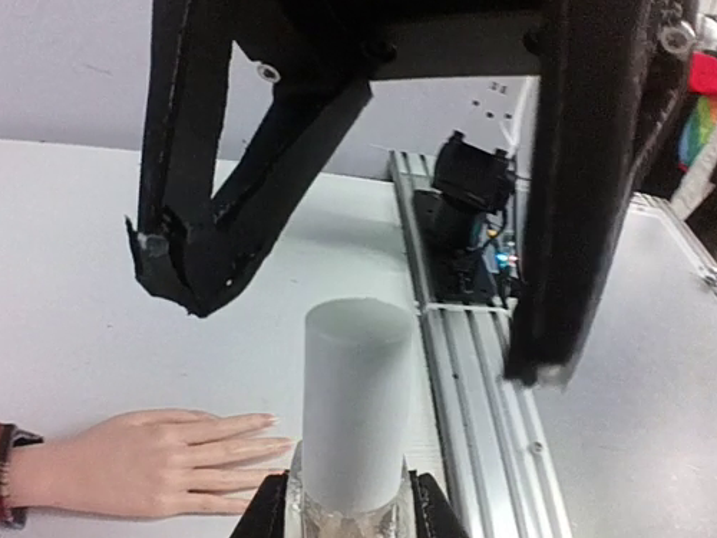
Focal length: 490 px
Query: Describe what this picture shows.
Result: A black gripper is around a white-topped object with a clear lower part, with a person's hand resting nearby and some metal rails and equipment behind.
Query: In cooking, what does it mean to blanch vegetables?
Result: It means boiling them briefly and then cooling them quickly in ice water.
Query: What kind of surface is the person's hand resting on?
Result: It is resting on a plain, pale flat surface.
Query: Which is closer to the camera if you compare the grey cap seen at (356,403) and the spot at pixel (694,121)?
Result: grey cap seen at (356,403)
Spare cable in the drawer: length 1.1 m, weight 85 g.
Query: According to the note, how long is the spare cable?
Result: The spare cable is 1.1 m long.
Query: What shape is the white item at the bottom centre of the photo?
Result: A cylinder, slightly tapered
